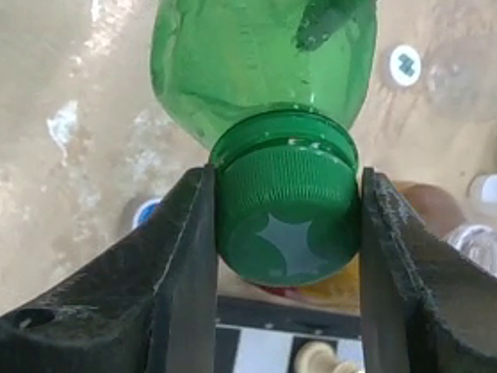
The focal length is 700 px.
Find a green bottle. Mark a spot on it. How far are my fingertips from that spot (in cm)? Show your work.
Where the fingertips would meet: at (290, 188), depth ≈ 14.9 cm
Green bottle: at (266, 29), depth ≈ 15.8 cm
Ahead = object depth - fingertip depth = 15.8 - 14.9 = 0.9 cm
Right of the fingertips ≈ -0.6 cm
Down from the fingertips ≈ -3.4 cm
Straight-line distance = sqrt(ahead^2 + right^2 + down^2) = sqrt(0.9^2 + (-0.6)^2 + (-3.4)^2) = 3.6 cm
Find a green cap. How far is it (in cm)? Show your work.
Position in the image: (285, 165)
Opposite edges: (283, 111), (289, 284)
Apparent span = sqrt((289 - 283)^2 + (284 - 111)^2) = 173 px
Real span ≈ 3.5 cm
Distance from the camera = focal length * real span / apparent span = 700 * 3.5 / 173 = 14.2 cm
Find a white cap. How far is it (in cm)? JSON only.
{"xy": [490, 191], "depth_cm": 53.3}
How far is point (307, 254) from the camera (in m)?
0.129
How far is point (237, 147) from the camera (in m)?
0.142
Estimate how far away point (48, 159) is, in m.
0.366
